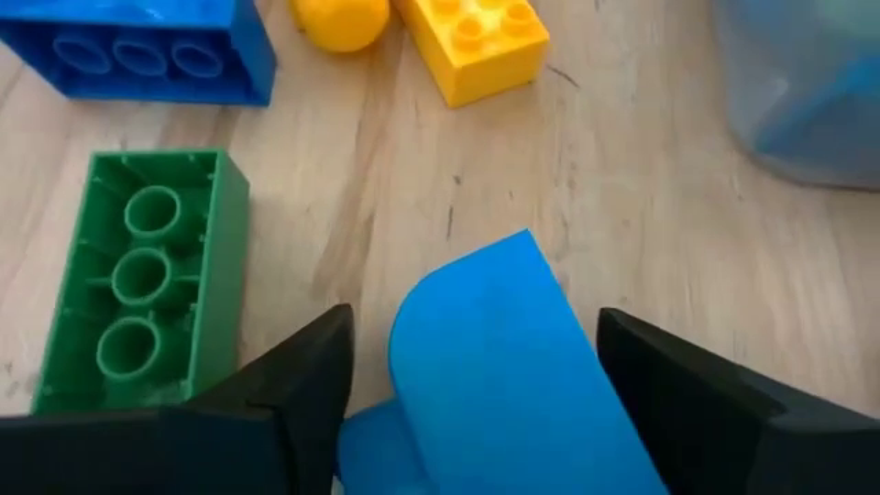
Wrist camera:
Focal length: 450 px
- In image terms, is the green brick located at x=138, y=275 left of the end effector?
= Yep
